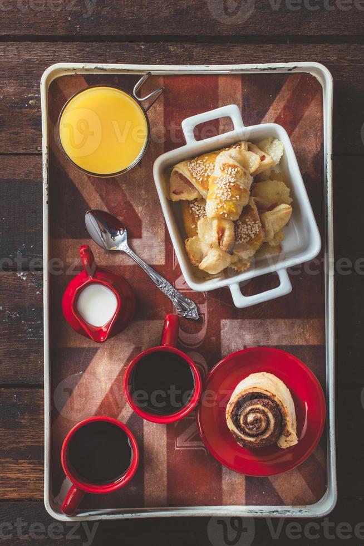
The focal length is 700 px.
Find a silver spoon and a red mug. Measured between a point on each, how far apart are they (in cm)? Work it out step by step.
Silver spoon: at (119, 242), depth ~ 63.8 cm
Red mug: at (170, 349), depth ~ 61.3 cm
Gap in the image plane ~ 10.6 cm
Depth gap = 63.8 - 61.3 = 2.5 cm
Total distance = sqrt(gap in the image plane**2 + depth gap**2) = sqrt(10.6**2 + 2.5**2) = 10.9 cm
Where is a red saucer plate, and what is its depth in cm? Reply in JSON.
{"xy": [224, 391], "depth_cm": 63.4}
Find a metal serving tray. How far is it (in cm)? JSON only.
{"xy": [221, 320], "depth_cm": 64.7}
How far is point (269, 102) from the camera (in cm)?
64.3
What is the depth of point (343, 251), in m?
0.666
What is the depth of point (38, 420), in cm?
66.7
